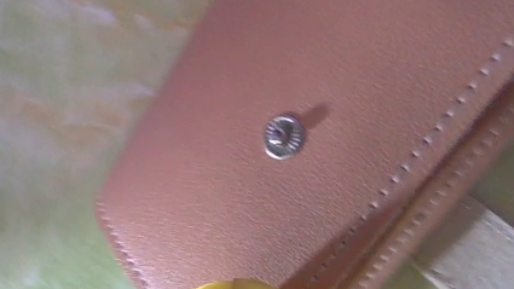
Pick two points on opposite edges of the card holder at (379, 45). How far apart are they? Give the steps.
True size ~ 7.7 cm
Opposite edges: (194, 34), (461, 195)
Size in pixels = sqrt((461 - 194)**2 + (195 - 34)**2) = 312 px
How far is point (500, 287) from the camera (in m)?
0.106
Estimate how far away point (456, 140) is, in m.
0.085
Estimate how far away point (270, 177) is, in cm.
10.6
